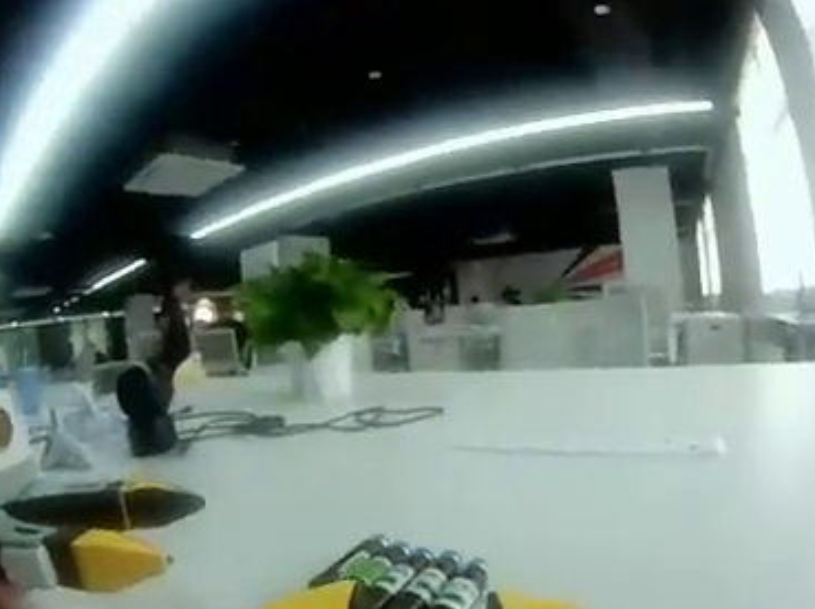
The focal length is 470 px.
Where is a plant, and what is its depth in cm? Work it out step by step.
Location: (321, 298)
Opposite edges: (247, 326), (380, 278)
Size in the image = √((380 - 247)² + (326 - 278)²) = 141 px
Physical size ≈ 29.4 cm
Depth = focal length · physical size / size in the image = 470 · 29.4 / 141 = 98.0 cm
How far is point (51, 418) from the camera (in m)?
0.825
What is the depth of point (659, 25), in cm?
245.4
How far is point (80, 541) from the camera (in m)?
0.161
